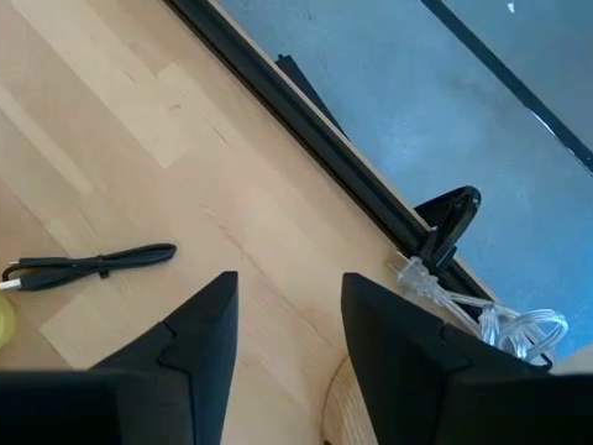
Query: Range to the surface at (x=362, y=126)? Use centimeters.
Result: Approximately 136.1 centimeters.
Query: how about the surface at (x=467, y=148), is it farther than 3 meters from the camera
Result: nope
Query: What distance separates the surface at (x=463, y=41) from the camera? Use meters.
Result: 1.572 meters, roughly.
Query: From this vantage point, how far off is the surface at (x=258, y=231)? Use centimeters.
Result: The surface at (x=258, y=231) sits about 31.6 centimeters away.
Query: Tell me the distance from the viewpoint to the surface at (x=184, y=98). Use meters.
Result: Looks like 0.319 meters.
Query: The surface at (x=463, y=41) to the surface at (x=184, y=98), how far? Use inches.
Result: About 61.3 inches, straight-line.
